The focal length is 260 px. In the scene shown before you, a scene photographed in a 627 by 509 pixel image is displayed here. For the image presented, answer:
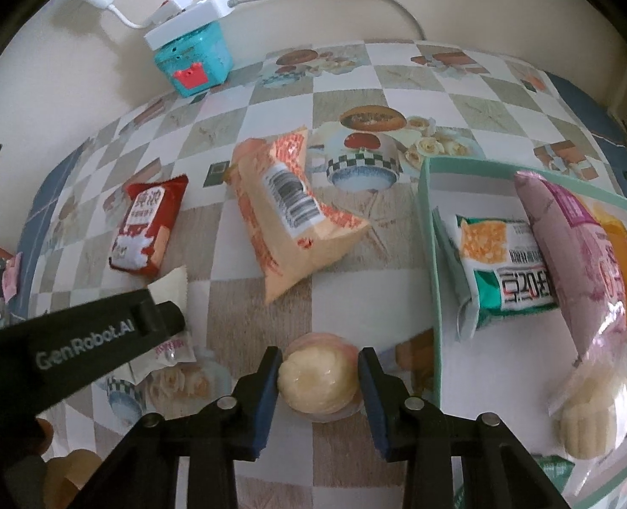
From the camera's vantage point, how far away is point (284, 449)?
0.361 ft

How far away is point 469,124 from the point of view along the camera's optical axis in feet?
0.577

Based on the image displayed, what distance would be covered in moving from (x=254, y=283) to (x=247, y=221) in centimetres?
3.8

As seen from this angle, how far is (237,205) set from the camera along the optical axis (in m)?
0.178

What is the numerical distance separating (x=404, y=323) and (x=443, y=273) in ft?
0.114

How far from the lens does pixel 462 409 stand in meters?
0.101

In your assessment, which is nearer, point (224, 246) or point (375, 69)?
point (224, 246)

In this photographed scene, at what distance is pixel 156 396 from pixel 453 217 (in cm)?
20.9

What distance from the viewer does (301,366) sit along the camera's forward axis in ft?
0.333

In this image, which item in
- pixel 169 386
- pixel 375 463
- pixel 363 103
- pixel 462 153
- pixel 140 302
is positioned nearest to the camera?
pixel 140 302

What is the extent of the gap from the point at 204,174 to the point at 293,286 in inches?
5.08

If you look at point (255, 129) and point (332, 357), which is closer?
point (332, 357)

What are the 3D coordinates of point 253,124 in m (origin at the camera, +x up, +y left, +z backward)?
(0.119, 0.054, -0.214)

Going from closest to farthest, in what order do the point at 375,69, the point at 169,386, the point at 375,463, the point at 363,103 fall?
the point at 375,463, the point at 169,386, the point at 363,103, the point at 375,69

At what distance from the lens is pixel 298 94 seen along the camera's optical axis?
0.734 ft

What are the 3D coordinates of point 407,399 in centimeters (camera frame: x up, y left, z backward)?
(-4.6, -3.1, -7.1)

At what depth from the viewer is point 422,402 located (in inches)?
2.70

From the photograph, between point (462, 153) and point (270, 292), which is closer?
point (270, 292)

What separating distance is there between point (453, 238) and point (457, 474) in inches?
4.80

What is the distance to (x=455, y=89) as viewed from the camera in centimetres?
19.9

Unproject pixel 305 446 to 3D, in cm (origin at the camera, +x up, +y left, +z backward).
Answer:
(-9.9, 0.4, -10.9)

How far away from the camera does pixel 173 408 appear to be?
5.02 inches

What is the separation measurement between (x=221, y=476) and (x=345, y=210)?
0.148 meters
